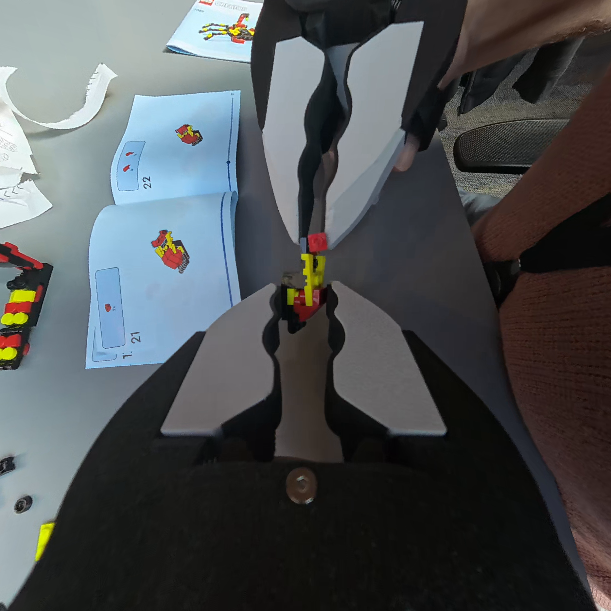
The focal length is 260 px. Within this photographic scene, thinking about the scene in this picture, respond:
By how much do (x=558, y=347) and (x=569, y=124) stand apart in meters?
0.130

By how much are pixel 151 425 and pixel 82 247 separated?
8.47 inches

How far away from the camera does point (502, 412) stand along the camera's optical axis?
164mm

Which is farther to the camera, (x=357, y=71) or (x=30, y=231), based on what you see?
(x=30, y=231)

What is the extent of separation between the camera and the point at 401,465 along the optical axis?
62 millimetres

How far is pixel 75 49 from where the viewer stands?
0.287 m

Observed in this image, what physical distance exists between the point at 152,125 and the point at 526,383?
35.3cm

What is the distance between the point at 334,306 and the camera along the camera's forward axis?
0.108 m

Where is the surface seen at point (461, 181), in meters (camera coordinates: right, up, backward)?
(0.651, 0.521, -1.097)

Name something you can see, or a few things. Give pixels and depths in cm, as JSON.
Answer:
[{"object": "small red brick", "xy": [317, 243], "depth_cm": 11.8}, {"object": "open instruction booklet", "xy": [161, 261], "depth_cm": 18.0}, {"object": "grey table", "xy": [398, 261], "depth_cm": 19.8}]

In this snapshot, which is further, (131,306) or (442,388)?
(131,306)

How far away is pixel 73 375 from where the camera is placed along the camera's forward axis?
177 mm

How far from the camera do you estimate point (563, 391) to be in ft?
0.423

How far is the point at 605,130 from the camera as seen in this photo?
12.4 cm

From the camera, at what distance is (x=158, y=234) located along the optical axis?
0.184m

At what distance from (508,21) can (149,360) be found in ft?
1.005

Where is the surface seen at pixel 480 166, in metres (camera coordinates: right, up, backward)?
(0.243, 0.194, -0.365)

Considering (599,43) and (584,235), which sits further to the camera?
(599,43)
